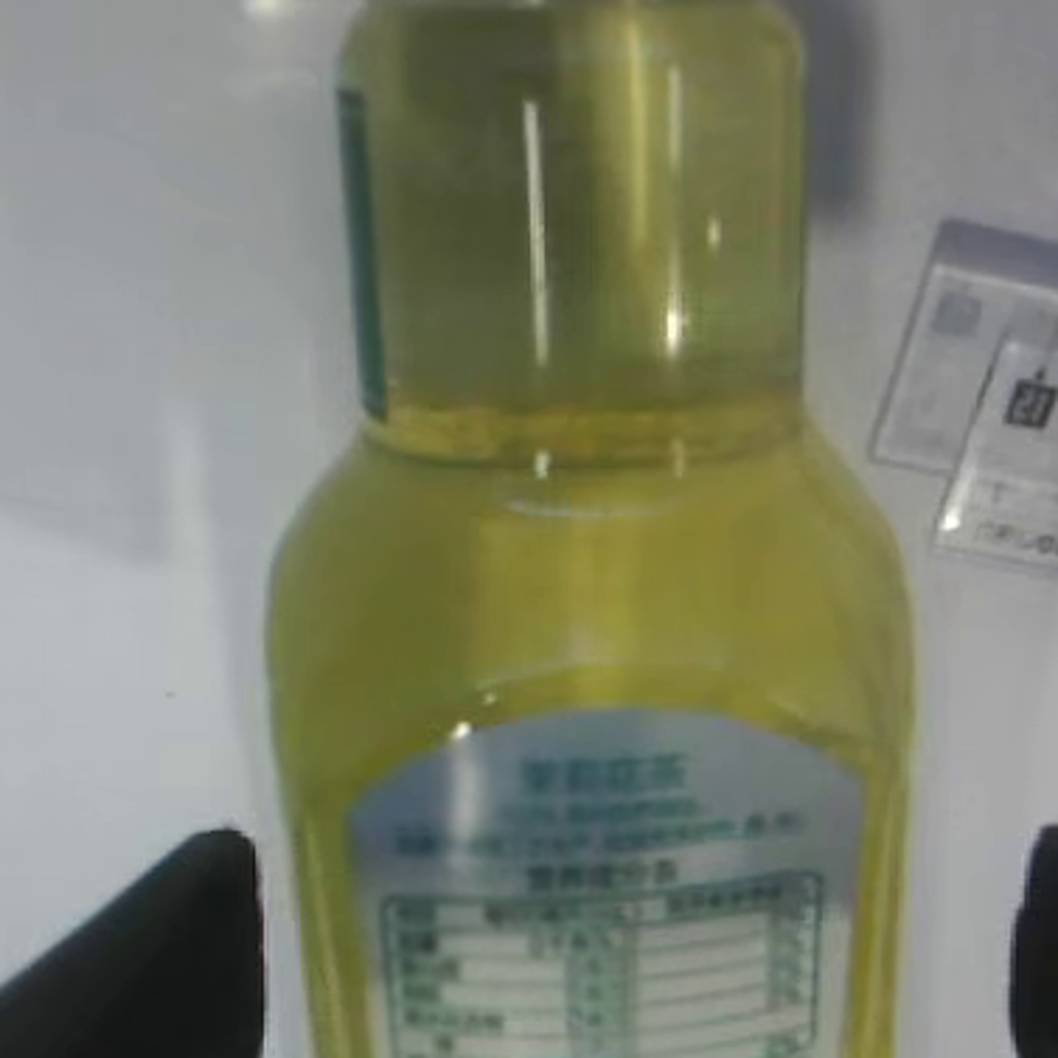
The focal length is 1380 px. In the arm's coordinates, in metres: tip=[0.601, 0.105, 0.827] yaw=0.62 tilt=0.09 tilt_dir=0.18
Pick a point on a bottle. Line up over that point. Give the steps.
Bottle: at (587, 632)
Going straight down, the gripper lands at: (642, 924)
Offset right in the picture: about -0.005 m
Offset up in the picture: about 0.028 m
Picture right, in the arm's axes = (cos(yaw), sin(yaw)) = (cos(0.62), sin(0.62)) = (0.814, 0.581)
Picture up, in the arm's axes = (-sin(yaw), cos(yaw)) = (-0.581, 0.814)
Move = offset right * picture right + offset up * picture up = -0.005 * (0.814, 0.581) + 0.028 * (-0.581, 0.814) = (-0.020, 0.020) m
New position = tip + move = (0.601, 0.105) + (-0.020, 0.020) = (0.581, 0.125) m
Length of the move = sqrt((-0.020)^2 + 0.020^2) = 0.028 m
Already lined up (within 0.02 m)? 0.028 >= 0.02, so no
